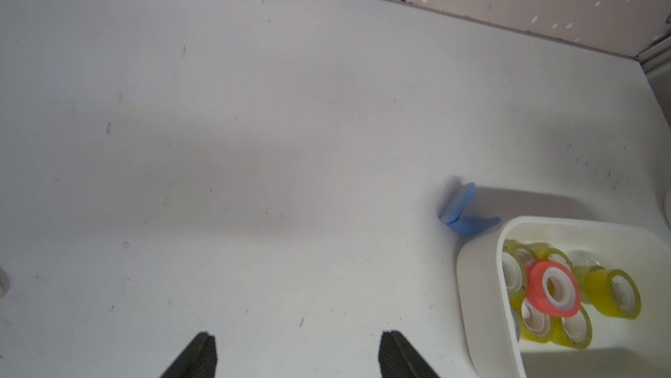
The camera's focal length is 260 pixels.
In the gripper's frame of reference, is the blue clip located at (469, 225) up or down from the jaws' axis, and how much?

Down by 2.9 inches.

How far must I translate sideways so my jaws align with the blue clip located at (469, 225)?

Right by 7.3 inches.

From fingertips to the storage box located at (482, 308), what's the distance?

9.1 inches.

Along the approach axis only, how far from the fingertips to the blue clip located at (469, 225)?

7.1 inches.

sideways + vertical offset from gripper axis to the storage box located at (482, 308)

Right by 6.6 inches / down by 4.4 inches.

